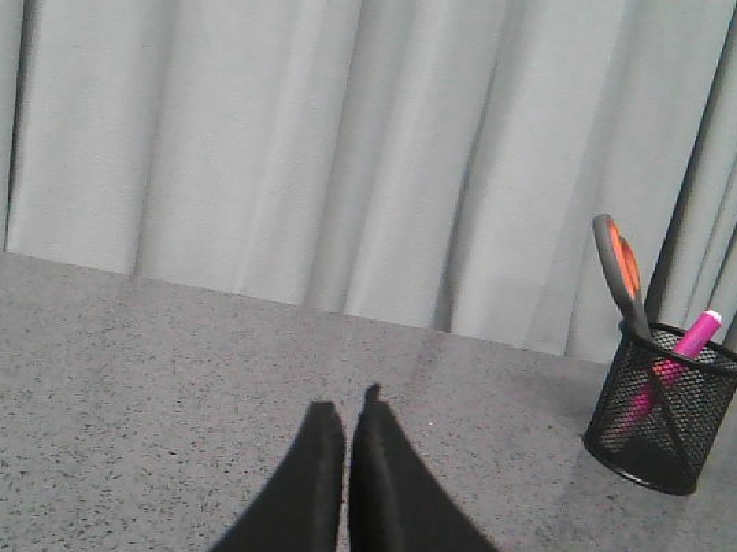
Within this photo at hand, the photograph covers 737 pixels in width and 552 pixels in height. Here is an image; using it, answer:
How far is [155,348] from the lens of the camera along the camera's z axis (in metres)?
0.475

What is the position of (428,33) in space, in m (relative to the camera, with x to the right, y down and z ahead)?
(0.051, -0.210, 0.581)

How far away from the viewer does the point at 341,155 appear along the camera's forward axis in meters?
0.629

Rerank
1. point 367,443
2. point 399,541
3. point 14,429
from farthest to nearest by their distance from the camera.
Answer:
point 14,429 > point 367,443 > point 399,541

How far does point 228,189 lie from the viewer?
2.011 ft

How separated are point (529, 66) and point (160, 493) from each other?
0.493m

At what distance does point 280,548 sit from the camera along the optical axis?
0.234 feet

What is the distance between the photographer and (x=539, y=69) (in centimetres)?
62.7

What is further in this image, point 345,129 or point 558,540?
point 345,129

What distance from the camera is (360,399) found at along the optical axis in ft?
1.597

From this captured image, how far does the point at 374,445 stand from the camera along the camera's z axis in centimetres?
9.5

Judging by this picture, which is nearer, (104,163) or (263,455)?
(263,455)

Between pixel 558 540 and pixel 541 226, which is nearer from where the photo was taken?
pixel 558 540

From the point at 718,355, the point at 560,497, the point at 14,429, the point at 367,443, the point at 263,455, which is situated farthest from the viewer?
the point at 718,355

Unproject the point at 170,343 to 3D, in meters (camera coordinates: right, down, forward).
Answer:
(-0.144, 0.049, 0.491)

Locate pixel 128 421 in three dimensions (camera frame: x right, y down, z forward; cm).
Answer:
(-13.5, 8.2, 38.1)

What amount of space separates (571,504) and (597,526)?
0.065ft

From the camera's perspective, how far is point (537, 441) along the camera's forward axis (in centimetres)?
49.8

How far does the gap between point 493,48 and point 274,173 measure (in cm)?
23.7

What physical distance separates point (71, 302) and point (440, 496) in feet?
1.601

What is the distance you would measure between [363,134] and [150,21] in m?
0.207

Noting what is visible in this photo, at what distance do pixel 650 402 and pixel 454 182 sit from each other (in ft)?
0.908

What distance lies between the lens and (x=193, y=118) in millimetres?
602
